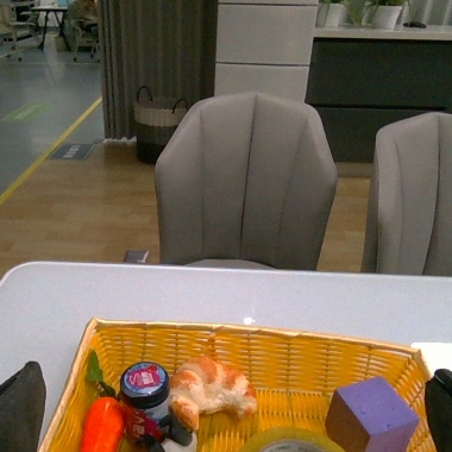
### Relative to my fingertips, how far to the side is the tape seen at (x=295, y=451)?
9.0 cm to the right, roughly.

### Distance the end effector must still advance to draw level with the tape seen at (x=295, y=451)?
Approx. 21.7 cm.

### I'd like to know the vertical offset, gripper frame, from my fingers' line to the tape seen at (x=295, y=451).
27.8 cm down.

